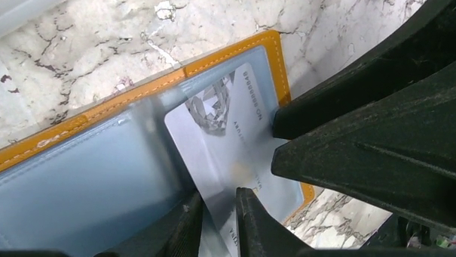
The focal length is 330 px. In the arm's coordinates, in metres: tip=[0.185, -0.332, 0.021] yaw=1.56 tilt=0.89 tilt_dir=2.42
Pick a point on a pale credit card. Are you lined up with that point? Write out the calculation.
Pale credit card: pixel (219, 127)
Where the gripper would land if lowered straight down: (217, 193)
Offset right in the image: about 0.004 m
Offset up in the image: about 0.029 m
Image right, in the arm's axes = (cos(yaw), sin(yaw)) = (cos(1.56), sin(1.56)) = (0.011, 1.000)
Image up, in the arm's axes = (-sin(yaw), cos(yaw)) = (-1.000, 0.011)
Move = offset right * image right + offset up * image up = 0.004 * (0.011, 1.000) + 0.029 * (-1.000, 0.011) = (-0.029, 0.004) m
New position = tip + move = (0.185, -0.332) + (-0.029, 0.004) = (0.156, -0.328) m
Distance to move = sqrt((-0.029)^2 + 0.004^2) = 0.029 m
Lined up (within 0.02 m)? 0.029 >= 0.02, so no
